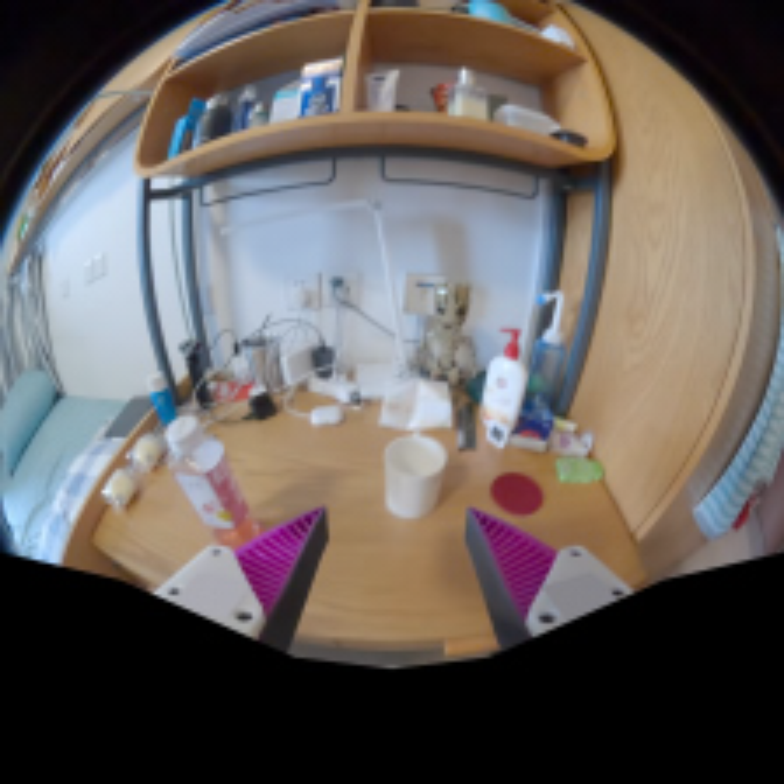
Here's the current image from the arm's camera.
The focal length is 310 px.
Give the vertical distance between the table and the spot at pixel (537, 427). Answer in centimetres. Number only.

2.3

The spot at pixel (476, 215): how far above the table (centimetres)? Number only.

37.4

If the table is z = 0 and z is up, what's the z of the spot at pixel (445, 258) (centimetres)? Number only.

27.1

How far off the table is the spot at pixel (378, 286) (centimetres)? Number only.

20.4

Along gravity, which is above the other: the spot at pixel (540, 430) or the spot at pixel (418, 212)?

spot at pixel (418, 212)

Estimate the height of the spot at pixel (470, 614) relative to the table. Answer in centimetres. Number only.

0.0

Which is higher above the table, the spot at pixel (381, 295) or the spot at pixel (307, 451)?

spot at pixel (381, 295)

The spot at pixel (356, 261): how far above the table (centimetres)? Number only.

26.0

